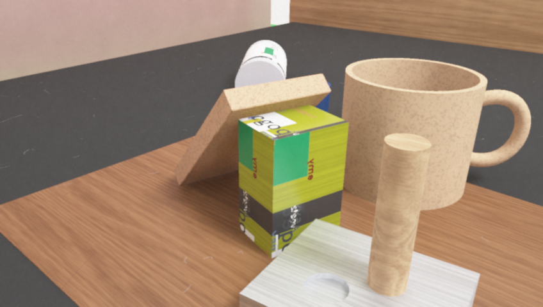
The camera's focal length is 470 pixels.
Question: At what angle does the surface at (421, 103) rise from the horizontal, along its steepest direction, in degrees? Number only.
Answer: 90

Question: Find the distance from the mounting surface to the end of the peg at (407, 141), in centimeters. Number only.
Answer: 7.0

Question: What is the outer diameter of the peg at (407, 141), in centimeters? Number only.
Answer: 1.8

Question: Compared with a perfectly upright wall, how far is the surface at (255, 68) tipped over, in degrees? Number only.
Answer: 0

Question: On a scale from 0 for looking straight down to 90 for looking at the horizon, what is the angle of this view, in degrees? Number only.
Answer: 66

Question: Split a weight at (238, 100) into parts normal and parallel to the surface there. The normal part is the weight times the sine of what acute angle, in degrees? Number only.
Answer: 45

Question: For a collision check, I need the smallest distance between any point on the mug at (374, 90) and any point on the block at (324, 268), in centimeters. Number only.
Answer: 6.8

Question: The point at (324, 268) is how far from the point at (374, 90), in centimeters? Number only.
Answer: 12.3

